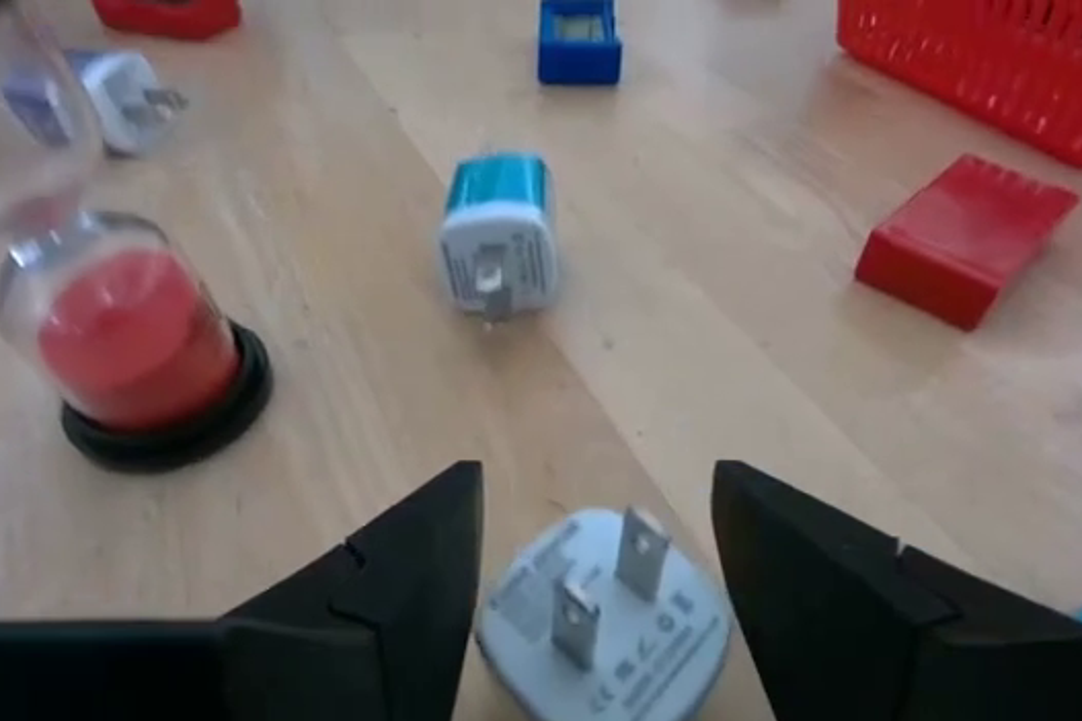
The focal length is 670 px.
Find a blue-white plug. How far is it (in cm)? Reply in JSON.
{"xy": [495, 233], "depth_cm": 16.3}
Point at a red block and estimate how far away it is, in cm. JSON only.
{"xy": [959, 235], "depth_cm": 17.8}
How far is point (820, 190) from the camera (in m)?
0.226
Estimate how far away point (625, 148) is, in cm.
24.6
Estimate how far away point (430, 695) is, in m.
0.075
